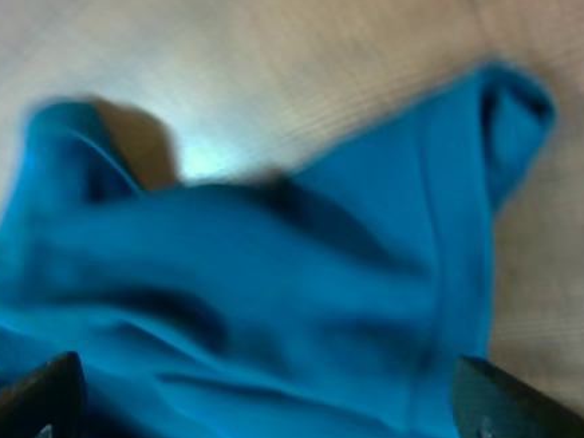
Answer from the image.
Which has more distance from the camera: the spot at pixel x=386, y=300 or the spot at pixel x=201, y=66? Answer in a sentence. It's the spot at pixel x=201, y=66.
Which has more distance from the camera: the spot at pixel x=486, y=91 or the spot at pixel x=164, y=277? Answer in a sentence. It's the spot at pixel x=164, y=277.
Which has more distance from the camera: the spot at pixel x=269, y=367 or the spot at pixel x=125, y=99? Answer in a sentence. It's the spot at pixel x=125, y=99.
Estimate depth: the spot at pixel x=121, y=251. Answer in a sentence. I'd estimate 227mm.
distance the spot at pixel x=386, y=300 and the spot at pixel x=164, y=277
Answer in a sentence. The distance is about 112mm.
